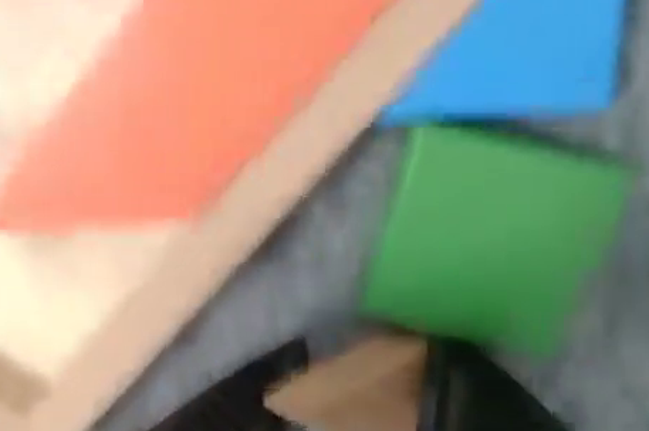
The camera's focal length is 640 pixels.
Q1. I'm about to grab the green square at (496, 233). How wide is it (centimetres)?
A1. 3.7cm

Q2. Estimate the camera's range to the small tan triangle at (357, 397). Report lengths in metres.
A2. 0.112m

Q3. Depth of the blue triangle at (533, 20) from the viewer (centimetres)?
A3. 9.1cm

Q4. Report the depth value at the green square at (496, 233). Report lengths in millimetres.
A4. 105mm

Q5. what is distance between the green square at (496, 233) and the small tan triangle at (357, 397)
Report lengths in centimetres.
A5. 3.7cm

